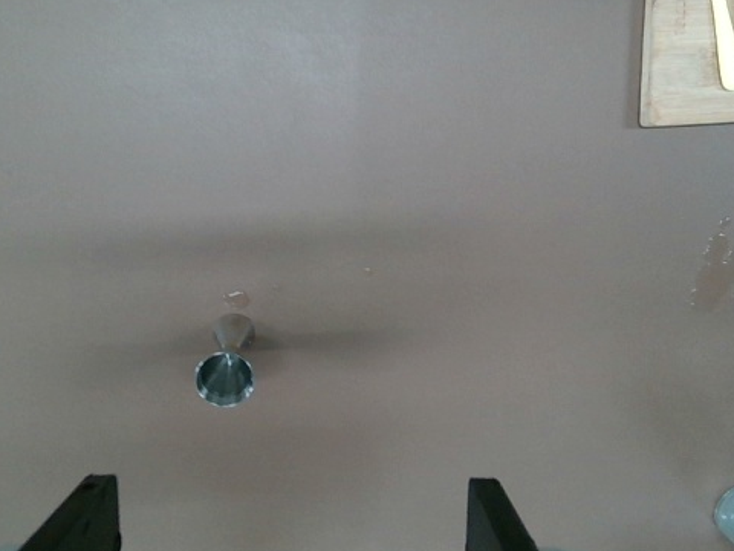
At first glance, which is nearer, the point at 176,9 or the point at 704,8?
the point at 176,9

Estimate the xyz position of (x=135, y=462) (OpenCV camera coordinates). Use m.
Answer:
(-0.242, 0.196, 0.608)

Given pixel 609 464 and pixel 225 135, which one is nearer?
pixel 225 135

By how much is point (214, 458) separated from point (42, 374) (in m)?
0.194

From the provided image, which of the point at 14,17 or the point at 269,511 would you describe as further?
the point at 269,511

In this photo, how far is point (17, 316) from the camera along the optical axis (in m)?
0.550

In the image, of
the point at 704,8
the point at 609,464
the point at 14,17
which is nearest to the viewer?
the point at 14,17

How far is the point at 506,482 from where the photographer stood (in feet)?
2.244

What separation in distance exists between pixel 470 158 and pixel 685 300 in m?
0.292

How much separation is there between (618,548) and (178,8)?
76.6 centimetres

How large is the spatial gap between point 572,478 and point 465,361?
0.202 m

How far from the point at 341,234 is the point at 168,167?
175 millimetres

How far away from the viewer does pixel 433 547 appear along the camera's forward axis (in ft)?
2.270

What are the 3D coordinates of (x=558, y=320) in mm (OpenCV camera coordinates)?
(203, 48, 641)

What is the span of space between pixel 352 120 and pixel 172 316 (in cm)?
25.8

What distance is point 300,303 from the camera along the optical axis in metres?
0.592

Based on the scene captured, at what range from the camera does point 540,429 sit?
2.206 ft

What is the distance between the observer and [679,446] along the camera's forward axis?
707 millimetres

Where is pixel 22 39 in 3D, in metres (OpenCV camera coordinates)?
(-0.300, -0.205, 0.490)

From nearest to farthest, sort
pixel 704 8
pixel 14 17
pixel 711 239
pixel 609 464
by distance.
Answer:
1. pixel 14 17
2. pixel 704 8
3. pixel 711 239
4. pixel 609 464

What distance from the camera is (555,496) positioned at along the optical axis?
0.699 metres

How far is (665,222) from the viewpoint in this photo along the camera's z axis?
2.067ft

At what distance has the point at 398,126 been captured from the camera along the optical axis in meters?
0.561
